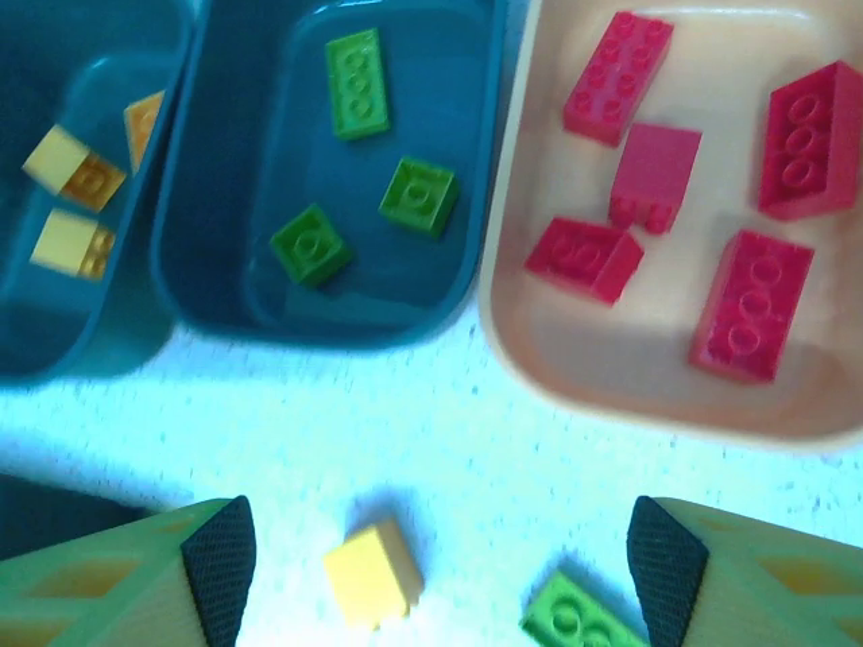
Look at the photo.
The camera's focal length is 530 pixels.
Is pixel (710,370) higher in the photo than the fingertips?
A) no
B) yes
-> B
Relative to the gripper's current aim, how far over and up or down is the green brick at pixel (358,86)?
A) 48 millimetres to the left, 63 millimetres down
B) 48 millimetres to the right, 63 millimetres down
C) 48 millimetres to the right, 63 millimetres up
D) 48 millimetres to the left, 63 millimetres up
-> D
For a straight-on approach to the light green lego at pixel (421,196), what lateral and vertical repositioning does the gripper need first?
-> 9 millimetres to the left, 11 millimetres up
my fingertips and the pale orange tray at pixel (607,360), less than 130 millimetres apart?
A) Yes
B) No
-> B
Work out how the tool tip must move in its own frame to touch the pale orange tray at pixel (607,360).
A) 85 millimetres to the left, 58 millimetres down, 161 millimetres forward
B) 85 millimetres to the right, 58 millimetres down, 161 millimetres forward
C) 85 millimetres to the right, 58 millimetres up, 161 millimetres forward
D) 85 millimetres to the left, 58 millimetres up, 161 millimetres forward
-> B
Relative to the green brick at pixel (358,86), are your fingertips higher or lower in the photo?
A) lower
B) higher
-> A
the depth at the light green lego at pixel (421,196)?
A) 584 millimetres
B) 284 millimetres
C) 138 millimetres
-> B
